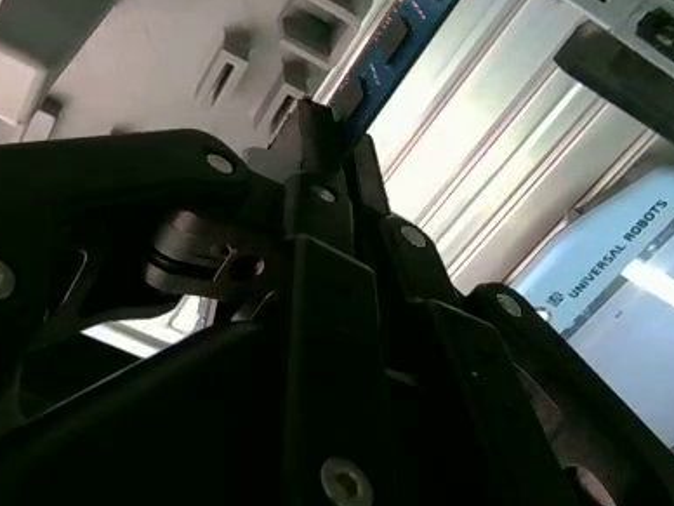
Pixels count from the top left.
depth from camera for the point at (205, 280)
11.2 centimetres
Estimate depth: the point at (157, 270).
10.9 centimetres
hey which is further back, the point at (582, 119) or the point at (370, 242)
The point at (582, 119)
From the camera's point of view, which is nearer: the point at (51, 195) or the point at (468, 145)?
The point at (51, 195)
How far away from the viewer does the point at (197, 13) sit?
34.6 centimetres
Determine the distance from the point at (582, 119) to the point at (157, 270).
35.2 centimetres
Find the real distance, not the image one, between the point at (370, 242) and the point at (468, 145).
29.4 centimetres
